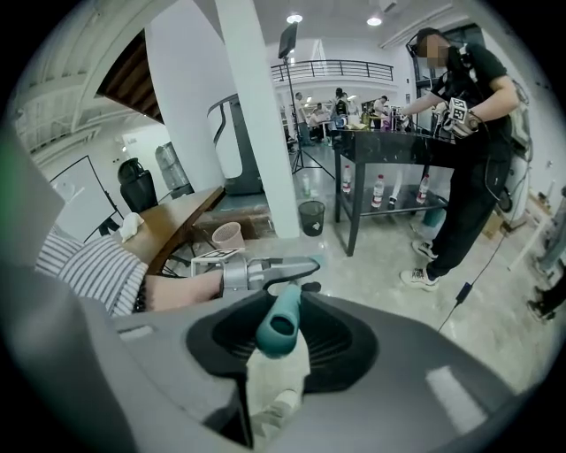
The camera is separated from the black table seen at x=389, y=146 by 472mm.
The true width of the bin seen at x=309, y=216 is 206mm.
The real-world distance between the black table seen at x=389, y=146 and the bin seen at x=309, y=216 is approximately 766mm.
The longest visible dimension of the bin seen at x=309, y=216 is 335mm.
